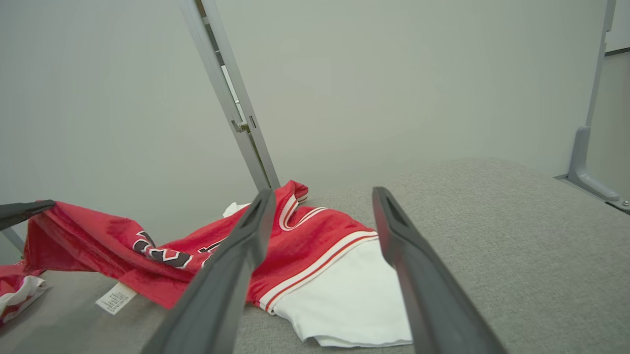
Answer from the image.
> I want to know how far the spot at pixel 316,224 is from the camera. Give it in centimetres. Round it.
31
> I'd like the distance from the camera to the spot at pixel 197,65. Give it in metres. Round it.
0.63
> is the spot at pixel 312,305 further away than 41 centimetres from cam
No
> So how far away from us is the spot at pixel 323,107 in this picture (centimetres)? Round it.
68
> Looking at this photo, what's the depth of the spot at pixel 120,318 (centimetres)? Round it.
29
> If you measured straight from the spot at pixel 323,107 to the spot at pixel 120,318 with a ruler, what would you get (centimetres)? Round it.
60
